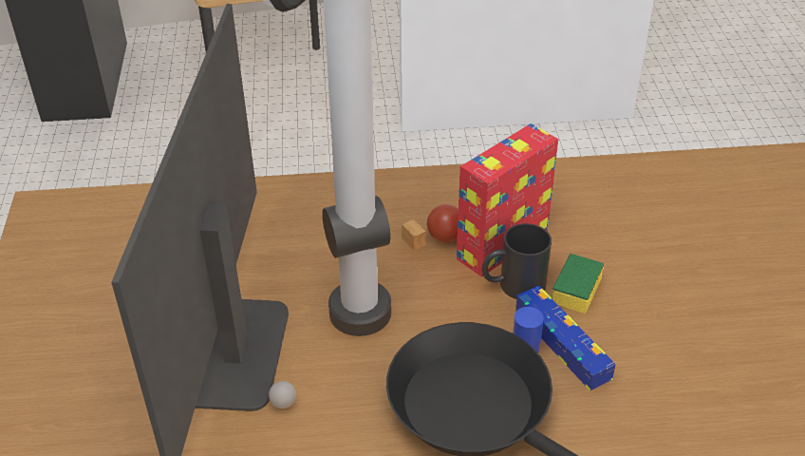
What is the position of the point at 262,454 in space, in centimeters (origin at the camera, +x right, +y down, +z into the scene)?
(-19.7, 31.9, 141.4)

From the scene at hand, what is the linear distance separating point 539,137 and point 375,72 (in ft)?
6.405

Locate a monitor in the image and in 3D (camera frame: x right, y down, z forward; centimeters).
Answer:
(196, 263), at (-27.6, 4.8, 134.9)

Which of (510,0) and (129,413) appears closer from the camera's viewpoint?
(129,413)

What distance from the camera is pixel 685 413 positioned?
1.462 metres

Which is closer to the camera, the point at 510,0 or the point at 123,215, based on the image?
the point at 123,215

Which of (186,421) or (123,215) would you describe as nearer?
(186,421)

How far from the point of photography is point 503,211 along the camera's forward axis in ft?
5.308

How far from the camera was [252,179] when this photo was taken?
66.12 inches

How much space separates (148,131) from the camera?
3.263m

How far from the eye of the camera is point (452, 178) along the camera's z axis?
1.875m

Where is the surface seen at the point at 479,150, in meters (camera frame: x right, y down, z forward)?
(0.245, -0.245, 3.175)

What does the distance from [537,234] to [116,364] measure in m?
0.694

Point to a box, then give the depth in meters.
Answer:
(504,193), 1.592 meters

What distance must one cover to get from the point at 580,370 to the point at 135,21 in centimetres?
275.4

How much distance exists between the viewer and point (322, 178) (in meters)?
1.877

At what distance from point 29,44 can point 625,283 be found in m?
2.203

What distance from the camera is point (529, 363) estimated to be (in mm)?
1500

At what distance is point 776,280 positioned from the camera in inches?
65.59
